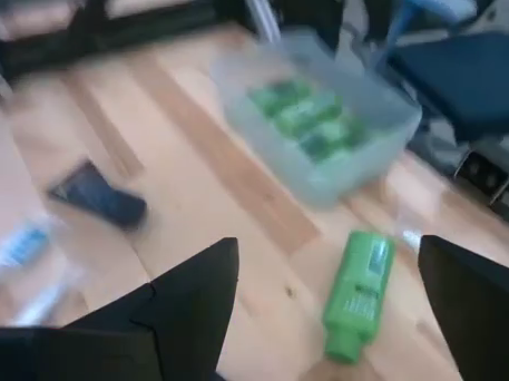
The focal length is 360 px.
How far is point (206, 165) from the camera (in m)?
0.36
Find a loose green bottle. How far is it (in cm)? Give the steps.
Location: (356, 294)
Edges: (330, 291), (382, 303)
Span in the image = √((382 - 330)² + (303 - 291)²) = 53 px
True span ≈ 3.7 cm
Distance from the camera = focal length × true span / span in the image = 360 × 3.7 / 53 = 25.1 cm
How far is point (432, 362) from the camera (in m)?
0.25
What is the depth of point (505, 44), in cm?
116.1
